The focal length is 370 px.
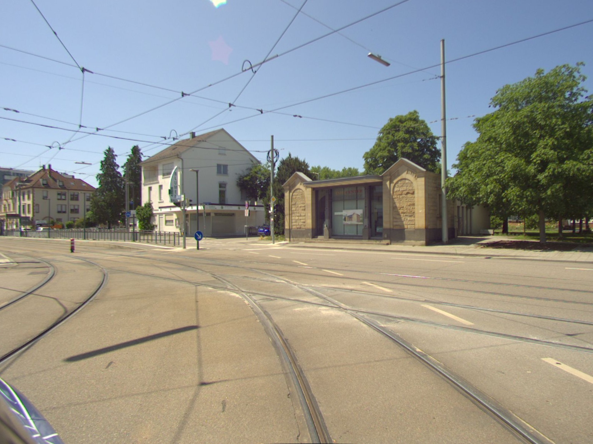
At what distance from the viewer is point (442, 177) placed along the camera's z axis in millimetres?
22224

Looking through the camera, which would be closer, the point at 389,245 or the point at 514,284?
the point at 514,284

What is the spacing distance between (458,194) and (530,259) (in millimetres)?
9632

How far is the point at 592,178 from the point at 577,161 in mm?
2195

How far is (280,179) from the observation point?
32.7m

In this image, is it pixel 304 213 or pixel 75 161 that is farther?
pixel 75 161

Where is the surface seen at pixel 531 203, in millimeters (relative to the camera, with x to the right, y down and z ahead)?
(11495, -883, 17602)

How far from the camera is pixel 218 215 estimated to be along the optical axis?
43463mm

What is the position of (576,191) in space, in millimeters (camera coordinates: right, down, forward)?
(15723, -1641, 20061)

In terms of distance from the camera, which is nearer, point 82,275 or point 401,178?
point 82,275

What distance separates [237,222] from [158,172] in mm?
14283

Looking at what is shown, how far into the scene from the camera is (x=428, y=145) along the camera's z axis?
4078 centimetres

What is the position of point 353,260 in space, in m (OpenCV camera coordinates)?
(2.07, 1.37, 13.35)

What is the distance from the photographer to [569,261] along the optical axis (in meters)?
11.9

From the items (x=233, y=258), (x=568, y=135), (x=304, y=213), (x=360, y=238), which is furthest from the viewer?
(x=304, y=213)

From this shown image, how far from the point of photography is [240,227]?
149ft

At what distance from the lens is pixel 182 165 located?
4693cm

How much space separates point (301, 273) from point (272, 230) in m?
22.4

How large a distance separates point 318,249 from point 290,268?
8.13m

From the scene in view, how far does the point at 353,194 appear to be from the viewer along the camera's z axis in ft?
86.5

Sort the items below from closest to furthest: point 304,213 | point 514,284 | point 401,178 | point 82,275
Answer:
point 514,284
point 82,275
point 401,178
point 304,213

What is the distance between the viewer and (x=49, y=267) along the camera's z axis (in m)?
13.4

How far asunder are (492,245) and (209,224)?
31.2 metres
